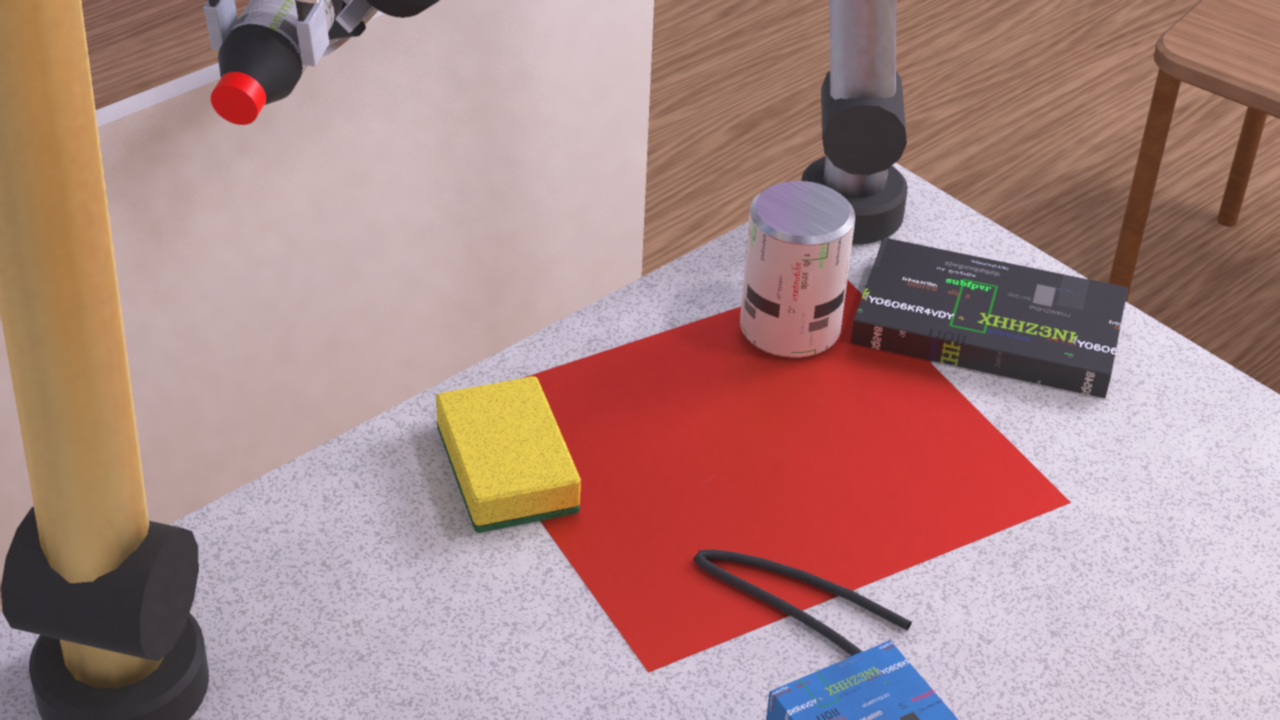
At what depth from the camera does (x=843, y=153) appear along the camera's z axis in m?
1.512

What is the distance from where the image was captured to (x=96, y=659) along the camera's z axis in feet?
3.733

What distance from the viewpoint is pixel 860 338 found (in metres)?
1.462

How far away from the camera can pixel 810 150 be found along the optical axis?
2933 millimetres

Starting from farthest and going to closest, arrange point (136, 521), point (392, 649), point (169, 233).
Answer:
point (169, 233), point (392, 649), point (136, 521)

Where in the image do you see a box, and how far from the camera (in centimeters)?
[991,317], 146.1 centimeters

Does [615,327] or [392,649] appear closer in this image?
[392,649]

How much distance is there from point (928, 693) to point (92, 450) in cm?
45.9

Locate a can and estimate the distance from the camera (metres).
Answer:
(796,268), 1.396 metres

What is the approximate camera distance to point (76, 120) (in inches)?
37.01

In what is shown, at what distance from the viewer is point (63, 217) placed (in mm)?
961

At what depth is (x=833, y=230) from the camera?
138.9cm

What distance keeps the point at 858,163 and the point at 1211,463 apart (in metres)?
0.344

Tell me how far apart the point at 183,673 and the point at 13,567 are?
0.120 meters

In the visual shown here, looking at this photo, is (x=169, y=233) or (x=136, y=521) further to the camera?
(x=169, y=233)

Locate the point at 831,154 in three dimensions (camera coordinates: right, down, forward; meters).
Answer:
(0.145, -0.155, 1.514)

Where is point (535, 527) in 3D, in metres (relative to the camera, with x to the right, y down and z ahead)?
(-0.068, 0.110, 1.314)

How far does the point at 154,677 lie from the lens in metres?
1.161

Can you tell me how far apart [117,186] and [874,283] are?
1.880ft
